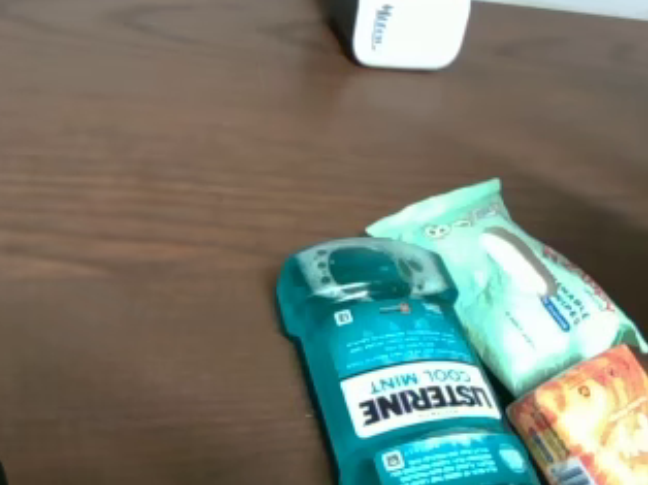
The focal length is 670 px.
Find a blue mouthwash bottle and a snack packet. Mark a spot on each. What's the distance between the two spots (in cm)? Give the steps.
Blue mouthwash bottle: at (438, 479), depth ≈ 21.2 cm
Snack packet: at (603, 434), depth ≈ 23.7 cm
Gap across the image ≈ 6.4 cm
Depth gap = 23.7 - 21.2 = 2.5 cm
Distance = √(gap across the image² + depth gap²) = √(6.4² + 2.5²) = 6.9 cm
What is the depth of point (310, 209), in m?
0.357
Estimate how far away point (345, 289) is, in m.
0.267
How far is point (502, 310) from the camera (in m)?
0.291
